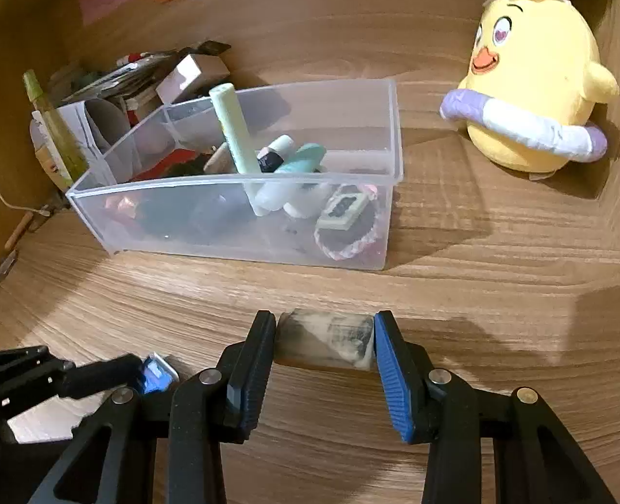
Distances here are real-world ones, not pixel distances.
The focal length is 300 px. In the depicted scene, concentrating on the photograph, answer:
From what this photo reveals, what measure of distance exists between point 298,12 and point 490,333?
376 millimetres

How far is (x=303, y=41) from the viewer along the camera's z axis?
0.988 feet

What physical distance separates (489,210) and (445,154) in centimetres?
8.8

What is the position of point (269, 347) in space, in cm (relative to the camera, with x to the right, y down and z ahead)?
(-1.5, 3.5, 10.6)

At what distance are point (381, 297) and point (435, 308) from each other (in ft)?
0.110

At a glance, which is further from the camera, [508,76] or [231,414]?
[508,76]

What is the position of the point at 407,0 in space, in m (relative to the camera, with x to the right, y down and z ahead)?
(0.105, -0.279, 0.232)

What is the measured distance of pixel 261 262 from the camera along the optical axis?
0.209m

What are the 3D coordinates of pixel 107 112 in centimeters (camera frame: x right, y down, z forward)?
(-25.5, -17.1, 28.1)

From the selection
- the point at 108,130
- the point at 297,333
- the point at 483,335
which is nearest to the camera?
the point at 297,333

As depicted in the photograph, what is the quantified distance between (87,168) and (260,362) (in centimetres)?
43.4

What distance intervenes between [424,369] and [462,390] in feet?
0.050

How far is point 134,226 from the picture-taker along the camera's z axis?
20.8 centimetres

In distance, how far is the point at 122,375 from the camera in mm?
138

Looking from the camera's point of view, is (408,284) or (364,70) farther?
(364,70)

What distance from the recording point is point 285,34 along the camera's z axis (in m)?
0.299

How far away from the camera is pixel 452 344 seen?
0.145 metres

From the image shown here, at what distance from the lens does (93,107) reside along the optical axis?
0.257m

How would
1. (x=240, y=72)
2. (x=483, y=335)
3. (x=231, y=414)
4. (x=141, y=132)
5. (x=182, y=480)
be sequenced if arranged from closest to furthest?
1. (x=182, y=480)
2. (x=231, y=414)
3. (x=483, y=335)
4. (x=141, y=132)
5. (x=240, y=72)

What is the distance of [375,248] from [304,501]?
143 millimetres

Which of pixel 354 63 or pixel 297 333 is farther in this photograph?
pixel 354 63

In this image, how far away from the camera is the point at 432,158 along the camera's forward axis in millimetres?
262

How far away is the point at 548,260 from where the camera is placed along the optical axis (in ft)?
0.536
